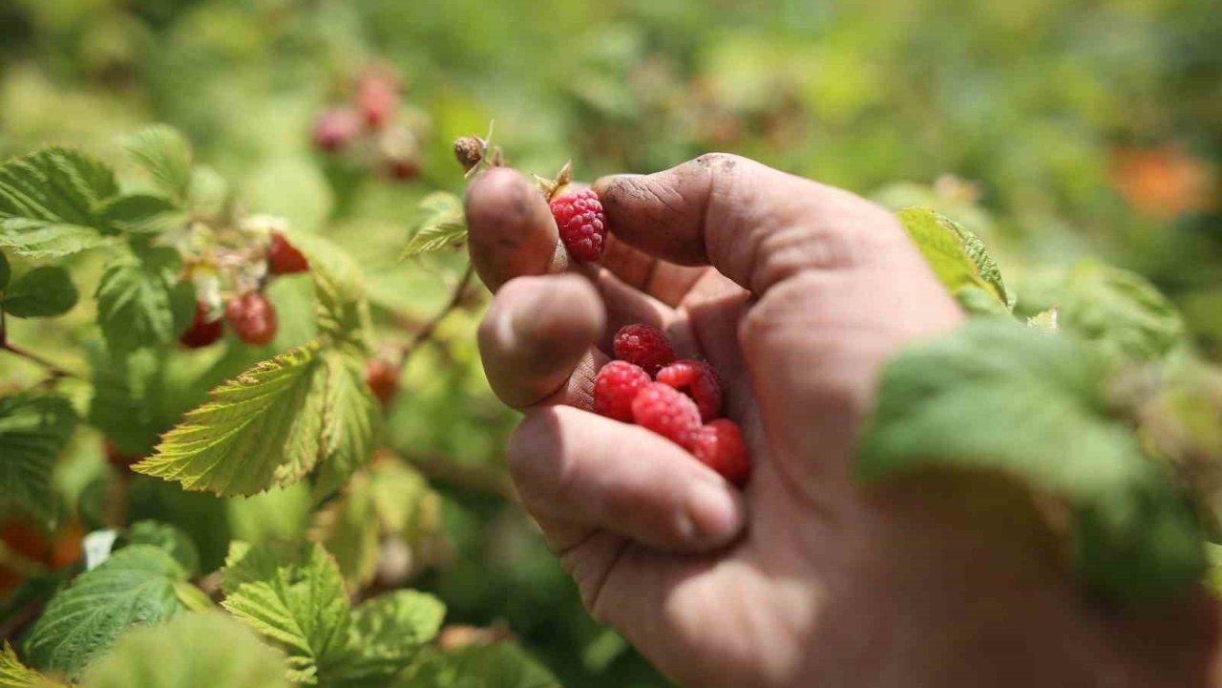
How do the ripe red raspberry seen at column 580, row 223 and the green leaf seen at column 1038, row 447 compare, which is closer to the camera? green leaf
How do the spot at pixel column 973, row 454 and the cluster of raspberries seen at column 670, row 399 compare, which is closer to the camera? spot at pixel column 973, row 454
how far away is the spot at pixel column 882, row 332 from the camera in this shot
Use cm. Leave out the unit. 18
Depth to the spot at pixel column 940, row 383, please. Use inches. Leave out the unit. 6
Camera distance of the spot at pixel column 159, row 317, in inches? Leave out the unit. 9
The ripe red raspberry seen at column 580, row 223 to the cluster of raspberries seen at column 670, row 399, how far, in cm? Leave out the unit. 5
